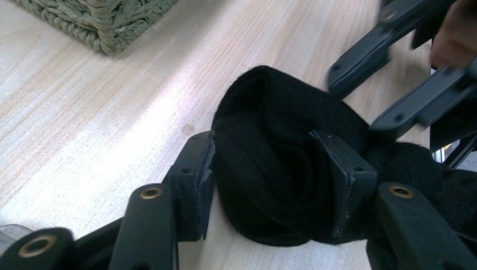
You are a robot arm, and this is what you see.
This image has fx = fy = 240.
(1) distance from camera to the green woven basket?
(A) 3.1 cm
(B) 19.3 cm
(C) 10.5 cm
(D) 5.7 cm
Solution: (C)
